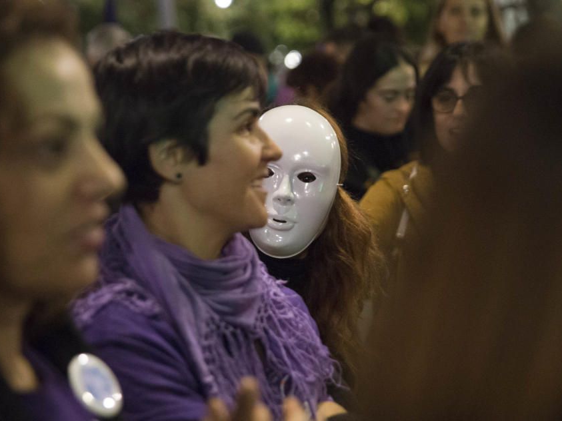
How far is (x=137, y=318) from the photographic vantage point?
1807mm

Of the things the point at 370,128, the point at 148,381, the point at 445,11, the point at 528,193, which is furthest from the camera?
the point at 445,11

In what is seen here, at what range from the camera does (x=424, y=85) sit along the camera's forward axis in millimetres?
3981

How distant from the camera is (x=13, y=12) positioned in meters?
1.27

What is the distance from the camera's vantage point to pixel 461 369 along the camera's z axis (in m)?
1.19

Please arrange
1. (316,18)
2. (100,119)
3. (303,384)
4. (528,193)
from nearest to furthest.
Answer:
(528,193) < (100,119) < (303,384) < (316,18)

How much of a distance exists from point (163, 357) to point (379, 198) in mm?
2036

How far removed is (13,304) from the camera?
1.32 m

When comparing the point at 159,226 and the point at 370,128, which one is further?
the point at 370,128

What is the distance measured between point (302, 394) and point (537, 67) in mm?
1132

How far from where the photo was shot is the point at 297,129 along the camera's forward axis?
9.08ft

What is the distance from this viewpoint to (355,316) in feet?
9.26

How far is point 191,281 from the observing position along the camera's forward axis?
74.8 inches

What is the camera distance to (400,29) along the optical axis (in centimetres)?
708

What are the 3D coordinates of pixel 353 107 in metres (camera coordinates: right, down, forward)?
(0.38, -0.54, 4.71)

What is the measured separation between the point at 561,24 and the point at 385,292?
6.41ft

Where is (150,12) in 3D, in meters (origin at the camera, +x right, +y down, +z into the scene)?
(-2.81, -4.26, 19.33)

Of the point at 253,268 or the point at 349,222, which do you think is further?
the point at 349,222

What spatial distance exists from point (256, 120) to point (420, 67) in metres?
3.87

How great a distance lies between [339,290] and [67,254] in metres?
1.61

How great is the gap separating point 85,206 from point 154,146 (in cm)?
63

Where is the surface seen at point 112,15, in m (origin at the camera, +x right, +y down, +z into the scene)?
(-1.51, -1.74, 8.03)

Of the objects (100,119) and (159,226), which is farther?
(159,226)
